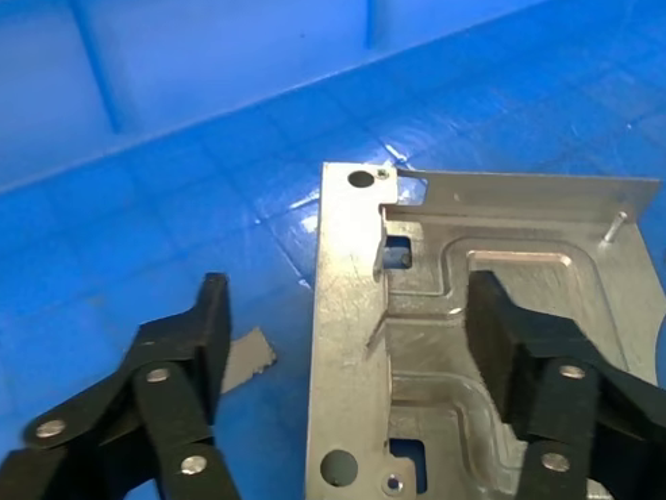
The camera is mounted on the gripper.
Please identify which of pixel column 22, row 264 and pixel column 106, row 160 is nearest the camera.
Pixel column 22, row 264 is closer.
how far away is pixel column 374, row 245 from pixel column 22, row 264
That's roughly 8.7 in.
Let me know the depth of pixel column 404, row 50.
19.7 in or so.
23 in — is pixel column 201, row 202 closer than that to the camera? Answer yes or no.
Yes
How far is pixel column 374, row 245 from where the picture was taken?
Roughly 10.2 in from the viewpoint.
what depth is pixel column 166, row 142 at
Close to 16.5 in.
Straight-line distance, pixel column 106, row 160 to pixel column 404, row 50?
10.2 in
